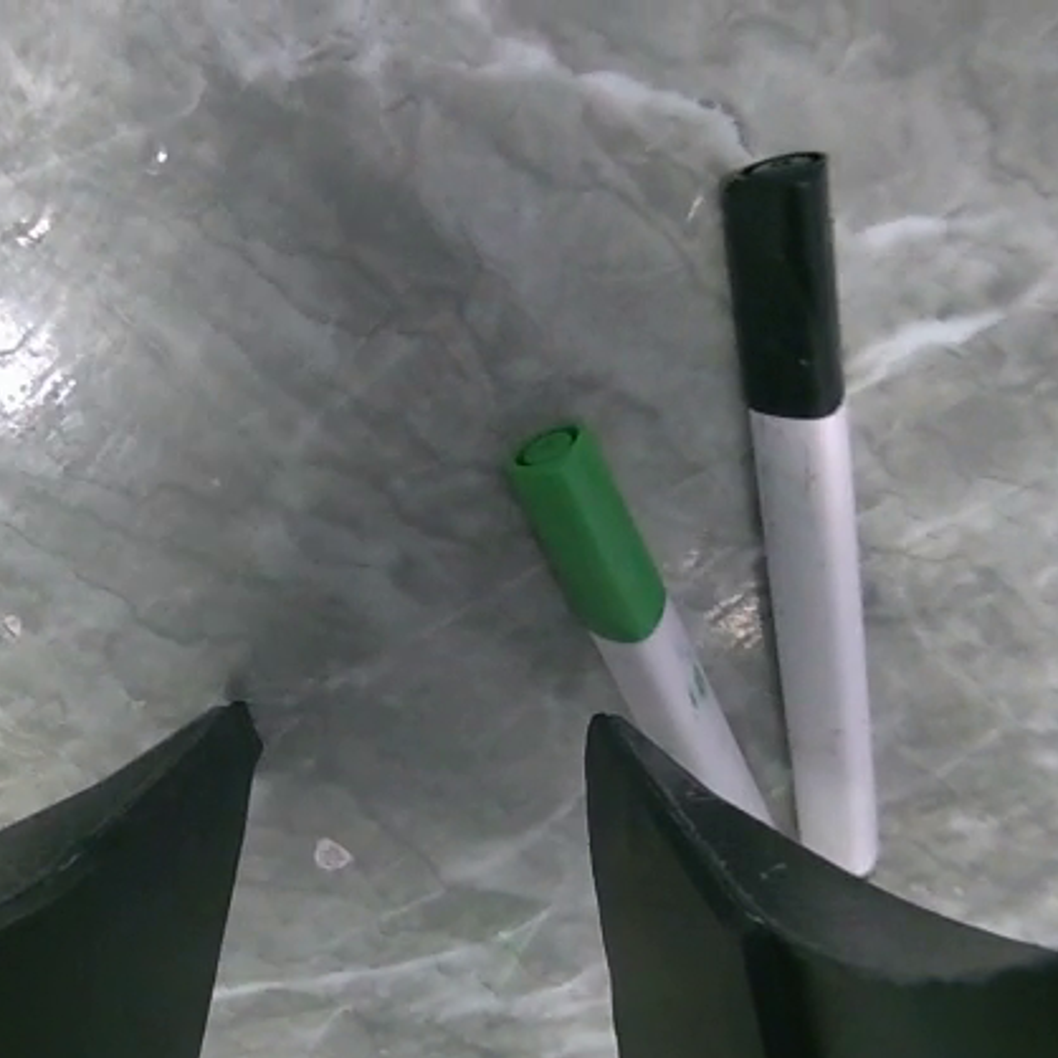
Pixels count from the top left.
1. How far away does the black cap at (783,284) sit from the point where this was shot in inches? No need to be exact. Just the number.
5
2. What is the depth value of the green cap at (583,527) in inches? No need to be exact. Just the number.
5
